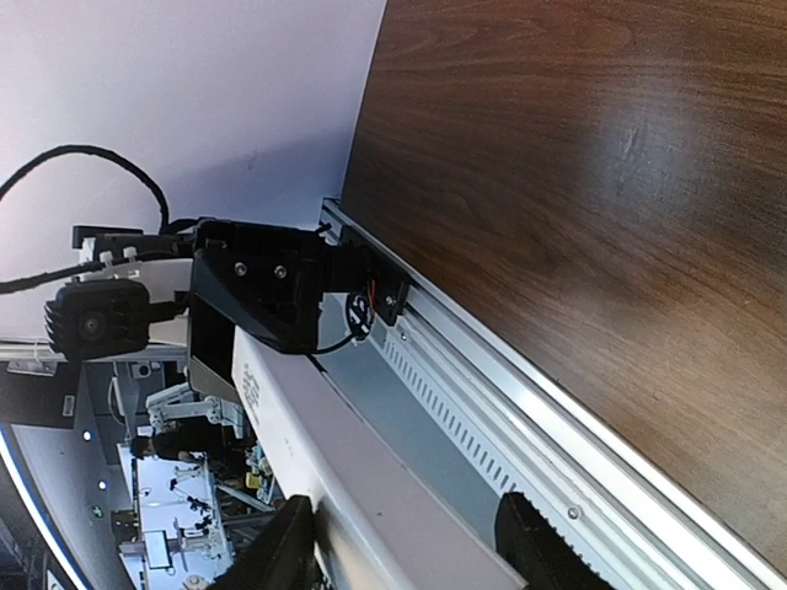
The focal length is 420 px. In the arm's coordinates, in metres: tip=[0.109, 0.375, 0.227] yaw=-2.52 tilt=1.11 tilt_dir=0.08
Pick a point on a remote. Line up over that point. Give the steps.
Remote: at (357, 467)
Going straight down, the gripper lands at: (406, 515)
Gap right in the image ≈ -0.006 m
Gap up in the image ≈ 0.013 m
Image right, in the arm's axes = (cos(yaw), sin(yaw)) = (cos(-2.52), sin(-2.52)) = (-0.813, -0.582)
Image up, in the arm's axes = (-sin(yaw), cos(yaw)) = (0.582, -0.813)
Move = gap right * image right + gap up * image up = -0.006 * (-0.813, -0.582) + 0.013 * (0.582, -0.813) = (0.012, -0.007) m
Target = tip + move = (0.109, 0.375) + (0.012, -0.007) = (0.121, 0.368) m
Length of the move = sqrt(0.012^2 + (-0.007)^2) = 0.014 m
Lined up already (within 0.02 m)? 0.014 < 0.02, so yes
